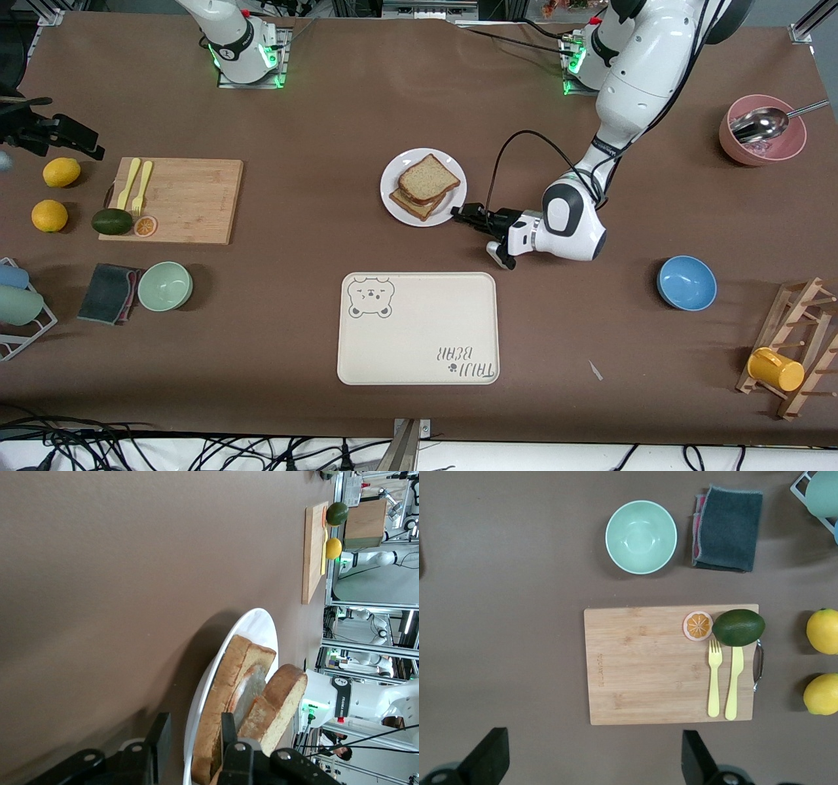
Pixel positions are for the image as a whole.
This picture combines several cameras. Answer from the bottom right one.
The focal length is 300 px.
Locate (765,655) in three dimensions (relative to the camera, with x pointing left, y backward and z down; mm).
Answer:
(-271, -589, 54)

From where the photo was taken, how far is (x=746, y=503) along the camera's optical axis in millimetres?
524

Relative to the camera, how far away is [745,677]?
22.97 inches

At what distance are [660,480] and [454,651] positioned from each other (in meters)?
0.51

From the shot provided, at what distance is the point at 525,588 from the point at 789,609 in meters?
0.51

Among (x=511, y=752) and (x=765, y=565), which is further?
(x=511, y=752)

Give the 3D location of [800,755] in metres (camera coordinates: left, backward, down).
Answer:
(-0.363, -0.630, 0.271)

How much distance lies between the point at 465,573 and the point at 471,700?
0.26 metres

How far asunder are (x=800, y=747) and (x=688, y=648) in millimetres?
330

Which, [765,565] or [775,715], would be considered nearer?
[765,565]

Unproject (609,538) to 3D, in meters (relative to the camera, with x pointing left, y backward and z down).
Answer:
(0.034, -0.505, -0.154)

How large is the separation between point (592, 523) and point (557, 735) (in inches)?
17.02

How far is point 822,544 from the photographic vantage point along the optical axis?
55.4 centimetres

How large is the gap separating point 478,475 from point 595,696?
1.523ft

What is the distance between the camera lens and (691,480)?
529 millimetres

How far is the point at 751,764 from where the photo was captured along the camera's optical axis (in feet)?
2.07

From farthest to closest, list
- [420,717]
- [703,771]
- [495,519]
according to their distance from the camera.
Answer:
[420,717]
[495,519]
[703,771]

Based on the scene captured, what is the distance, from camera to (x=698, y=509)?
0.53 meters

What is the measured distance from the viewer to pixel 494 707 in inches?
23.51

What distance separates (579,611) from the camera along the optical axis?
56.6 centimetres

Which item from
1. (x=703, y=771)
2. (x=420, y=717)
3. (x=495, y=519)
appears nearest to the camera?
(x=703, y=771)

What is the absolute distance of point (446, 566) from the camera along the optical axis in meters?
0.55
